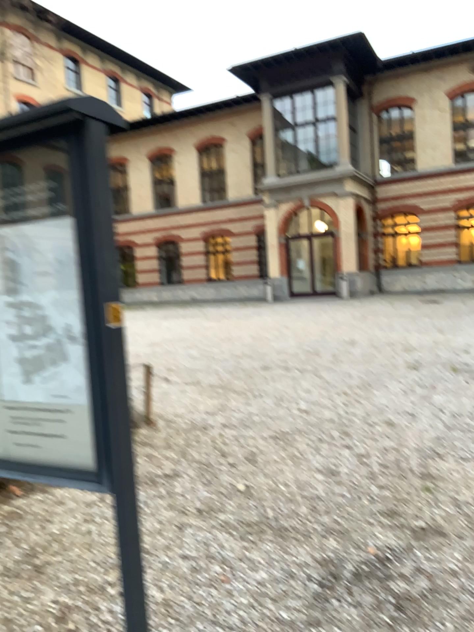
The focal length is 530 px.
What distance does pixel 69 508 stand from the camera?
11.1 ft

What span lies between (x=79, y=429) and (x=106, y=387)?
8.0 inches

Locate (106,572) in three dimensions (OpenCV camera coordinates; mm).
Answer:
(-642, 1305, 2623)

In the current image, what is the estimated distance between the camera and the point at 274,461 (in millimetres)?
3984

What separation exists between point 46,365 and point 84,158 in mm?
672

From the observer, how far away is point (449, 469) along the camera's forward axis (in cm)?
373

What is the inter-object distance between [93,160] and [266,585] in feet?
6.67

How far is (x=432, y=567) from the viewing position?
258cm

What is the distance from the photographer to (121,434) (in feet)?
5.24

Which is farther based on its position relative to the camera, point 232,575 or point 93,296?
point 232,575

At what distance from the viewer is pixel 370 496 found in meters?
3.37

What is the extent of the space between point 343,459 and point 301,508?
33.9 inches

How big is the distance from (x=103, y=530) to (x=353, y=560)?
1409mm

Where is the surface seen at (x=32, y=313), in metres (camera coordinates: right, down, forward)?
(-0.67, 0.01, 1.73)

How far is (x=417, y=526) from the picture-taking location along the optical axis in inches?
117

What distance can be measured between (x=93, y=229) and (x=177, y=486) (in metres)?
2.50

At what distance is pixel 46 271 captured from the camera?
1680mm

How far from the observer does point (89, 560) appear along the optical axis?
2.75 metres

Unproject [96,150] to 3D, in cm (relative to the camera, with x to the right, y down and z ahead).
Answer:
(-42, -47, 159)
